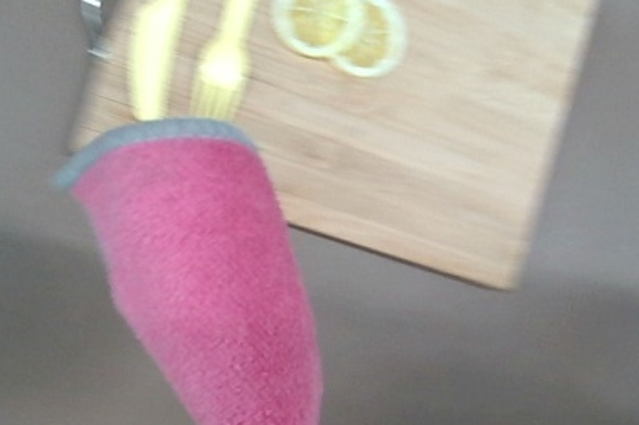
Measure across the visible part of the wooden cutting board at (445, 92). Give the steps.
True size ≈ 24.4 cm
Opposite edges: (251, 37), (560, 125)
Size in the image = √((560 − 251)² + (125 − 37)²) = 321 px
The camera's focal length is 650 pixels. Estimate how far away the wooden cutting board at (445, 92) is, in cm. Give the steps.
Distance = focal length × true size / size in the image = 650 × 24.4 / 321 = 49.4 cm
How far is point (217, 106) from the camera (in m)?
0.436
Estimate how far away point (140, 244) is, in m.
0.152
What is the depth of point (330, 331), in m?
0.484
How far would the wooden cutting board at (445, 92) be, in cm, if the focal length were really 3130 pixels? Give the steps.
Distance = focal length × true size / size in the image = 3130 × 24.4 / 321 = 237.9 cm
